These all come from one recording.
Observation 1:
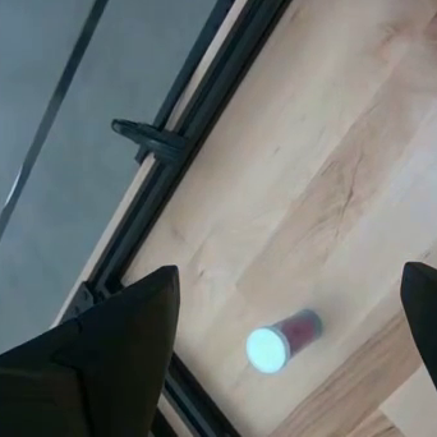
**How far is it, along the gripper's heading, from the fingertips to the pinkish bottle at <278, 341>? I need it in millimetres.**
101 millimetres

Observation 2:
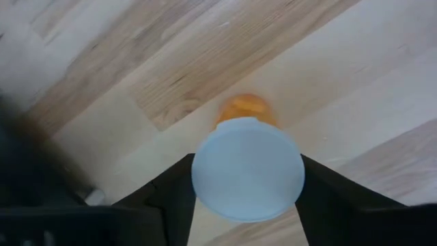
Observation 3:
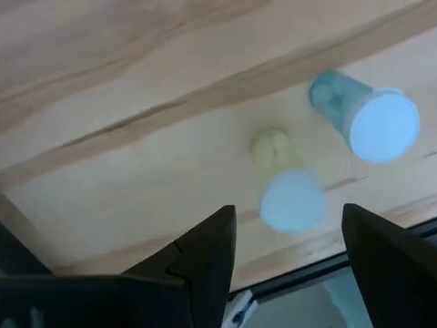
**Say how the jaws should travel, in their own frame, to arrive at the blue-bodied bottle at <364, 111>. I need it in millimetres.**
25 millimetres to the right, 39 millimetres up, 5 millimetres forward

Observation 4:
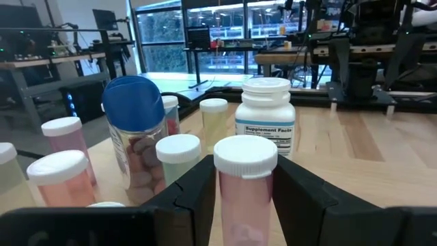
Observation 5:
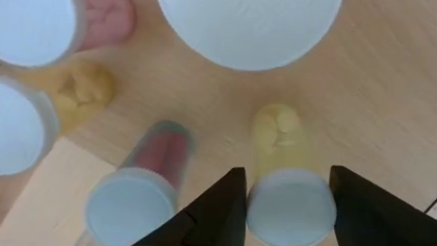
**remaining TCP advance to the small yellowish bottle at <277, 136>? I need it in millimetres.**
18 millimetres

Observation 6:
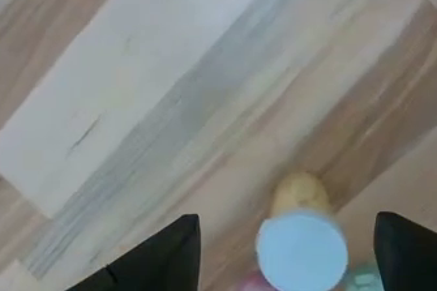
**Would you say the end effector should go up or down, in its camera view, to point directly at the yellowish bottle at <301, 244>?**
down

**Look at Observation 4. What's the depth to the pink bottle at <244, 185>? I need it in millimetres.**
86 millimetres

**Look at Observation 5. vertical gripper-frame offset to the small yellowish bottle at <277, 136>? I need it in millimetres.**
9 millimetres up

